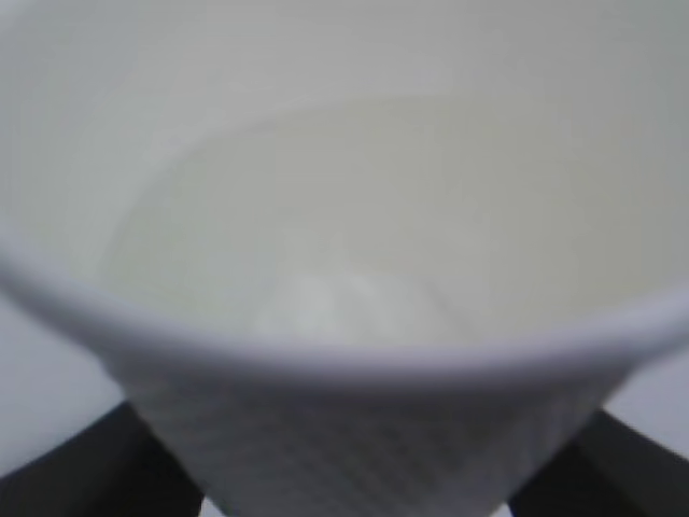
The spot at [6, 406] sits 302 millimetres from the camera.
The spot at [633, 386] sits 325 millimetres from the camera.
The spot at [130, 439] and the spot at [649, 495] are 69 millimetres apart.
